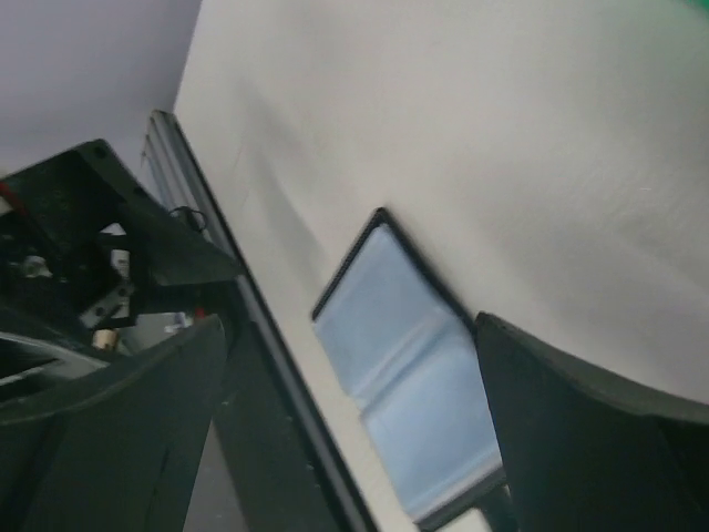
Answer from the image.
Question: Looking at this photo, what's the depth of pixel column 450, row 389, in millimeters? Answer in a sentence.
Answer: Pixel column 450, row 389 sits 215 mm from the camera.

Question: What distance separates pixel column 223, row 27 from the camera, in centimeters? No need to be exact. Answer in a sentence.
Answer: Pixel column 223, row 27 lies at roughly 44 cm from the camera.

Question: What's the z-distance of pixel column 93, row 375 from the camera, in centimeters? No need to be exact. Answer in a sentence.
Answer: Relative to the camera, pixel column 93, row 375 sits at a depth of 9 cm.

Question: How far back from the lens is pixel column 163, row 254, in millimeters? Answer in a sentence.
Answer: From the lens, pixel column 163, row 254 is about 271 mm away.

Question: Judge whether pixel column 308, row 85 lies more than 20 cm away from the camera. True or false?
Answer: true

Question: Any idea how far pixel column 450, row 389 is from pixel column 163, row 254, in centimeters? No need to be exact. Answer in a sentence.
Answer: The estimated distance from pixel column 163, row 254 to pixel column 450, row 389 is 19 cm.

